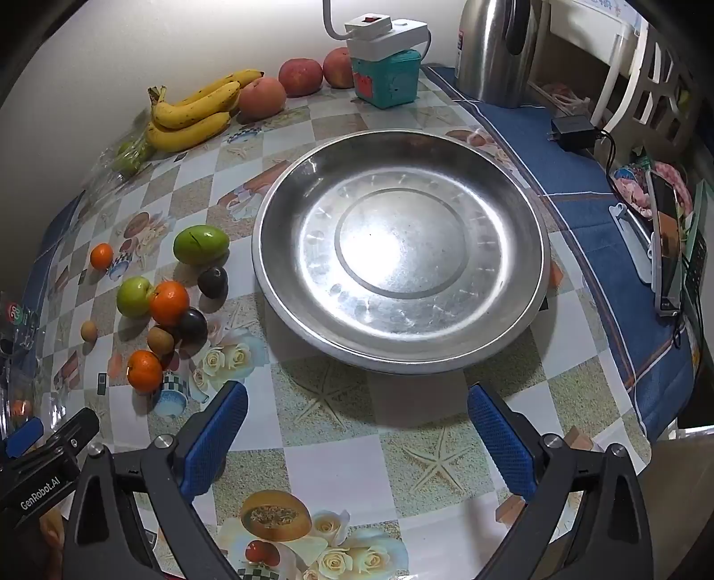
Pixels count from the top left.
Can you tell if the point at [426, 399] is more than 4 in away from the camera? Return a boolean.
True
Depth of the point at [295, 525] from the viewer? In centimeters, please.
13.6 cm.
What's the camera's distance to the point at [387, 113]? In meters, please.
0.295 m.
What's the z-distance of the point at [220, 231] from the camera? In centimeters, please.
Roughly 21.3 cm.
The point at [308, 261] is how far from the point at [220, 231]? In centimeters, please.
They're about 8.6 cm apart.
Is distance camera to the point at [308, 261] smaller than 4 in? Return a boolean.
False
